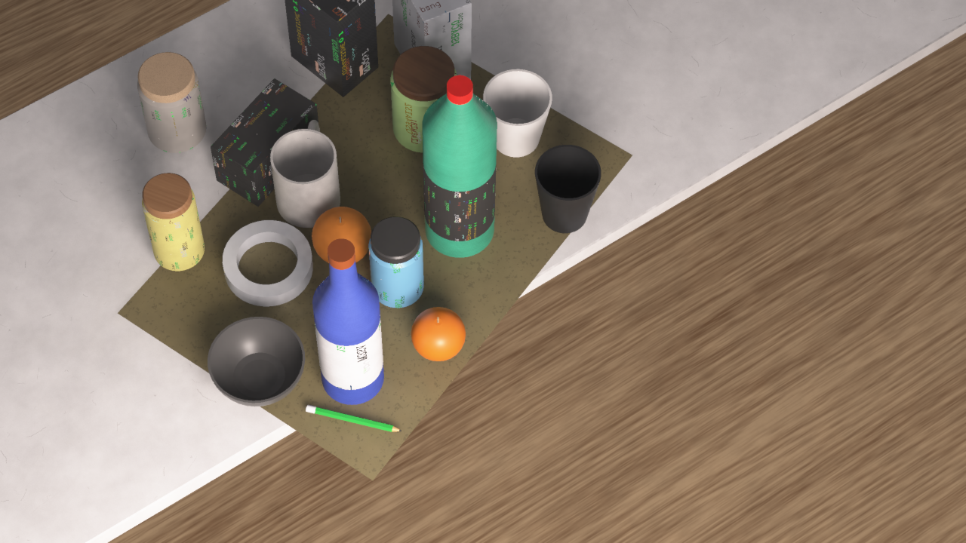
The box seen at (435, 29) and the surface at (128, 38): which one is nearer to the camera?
The box seen at (435, 29)
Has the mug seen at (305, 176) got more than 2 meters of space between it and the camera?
Yep
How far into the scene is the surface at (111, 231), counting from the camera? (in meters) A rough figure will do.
2.7 meters
